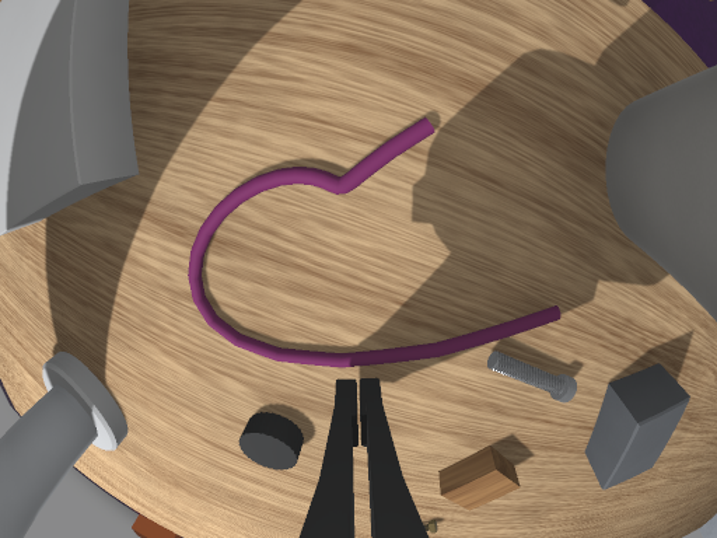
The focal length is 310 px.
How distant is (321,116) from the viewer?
0.313 feet

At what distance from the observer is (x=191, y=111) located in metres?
0.098

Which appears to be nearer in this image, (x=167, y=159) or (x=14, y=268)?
(x=167, y=159)

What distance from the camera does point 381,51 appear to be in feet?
0.281

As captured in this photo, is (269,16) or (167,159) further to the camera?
(167,159)

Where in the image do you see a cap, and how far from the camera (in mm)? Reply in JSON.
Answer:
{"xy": [272, 440], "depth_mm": 131}

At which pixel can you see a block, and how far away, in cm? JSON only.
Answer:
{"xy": [478, 478], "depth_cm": 12.6}

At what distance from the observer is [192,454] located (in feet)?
0.568

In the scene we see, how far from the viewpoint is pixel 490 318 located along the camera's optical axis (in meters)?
0.114

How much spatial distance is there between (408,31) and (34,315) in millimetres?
313

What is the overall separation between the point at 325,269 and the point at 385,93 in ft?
0.214

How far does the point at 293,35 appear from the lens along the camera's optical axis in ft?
0.282

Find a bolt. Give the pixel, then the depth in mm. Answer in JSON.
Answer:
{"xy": [534, 376], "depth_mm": 111}

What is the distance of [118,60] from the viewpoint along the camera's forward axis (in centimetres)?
8.4

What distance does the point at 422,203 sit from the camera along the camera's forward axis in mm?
102

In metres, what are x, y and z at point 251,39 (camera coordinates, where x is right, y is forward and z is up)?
(-0.038, 0.087, 0.082)

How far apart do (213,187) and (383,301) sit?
78mm

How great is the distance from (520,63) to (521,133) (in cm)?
2.6

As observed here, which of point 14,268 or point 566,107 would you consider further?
point 14,268

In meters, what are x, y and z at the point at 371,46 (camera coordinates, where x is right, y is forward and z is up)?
(0.004, 0.085, 0.073)
